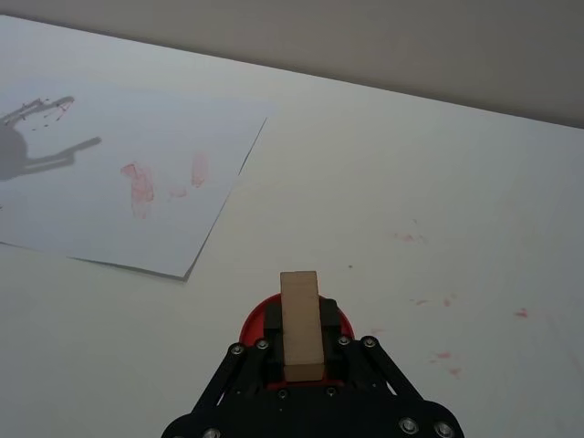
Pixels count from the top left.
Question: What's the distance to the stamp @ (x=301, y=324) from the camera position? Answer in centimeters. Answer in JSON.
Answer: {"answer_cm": 15.3}

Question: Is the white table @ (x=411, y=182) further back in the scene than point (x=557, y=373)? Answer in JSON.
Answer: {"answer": true}

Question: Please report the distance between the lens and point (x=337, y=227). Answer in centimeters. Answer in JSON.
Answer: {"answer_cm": 26.8}

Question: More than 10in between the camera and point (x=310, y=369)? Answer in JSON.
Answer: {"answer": false}

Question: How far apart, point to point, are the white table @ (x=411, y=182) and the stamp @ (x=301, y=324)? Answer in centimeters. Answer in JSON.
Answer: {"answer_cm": 18.5}

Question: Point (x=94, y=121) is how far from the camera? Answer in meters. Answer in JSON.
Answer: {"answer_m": 0.337}

